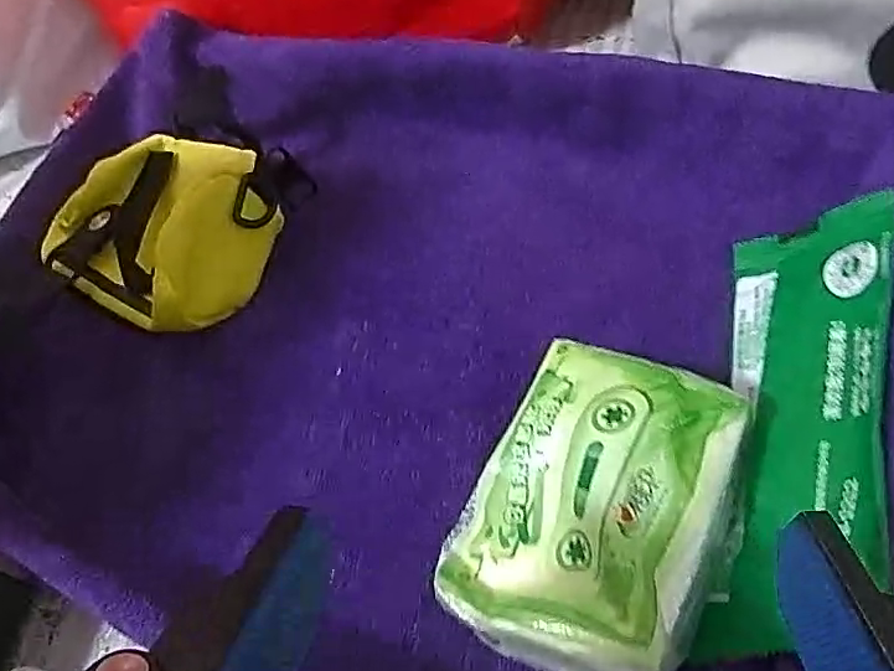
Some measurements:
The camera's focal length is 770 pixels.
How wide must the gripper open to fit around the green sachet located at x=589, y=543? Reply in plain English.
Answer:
To grasp the green sachet located at x=589, y=543, the gripper must open about 0.060 m.
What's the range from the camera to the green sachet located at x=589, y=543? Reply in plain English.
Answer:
From the viewpoint of this photo, the green sachet located at x=589, y=543 is 0.161 m away.
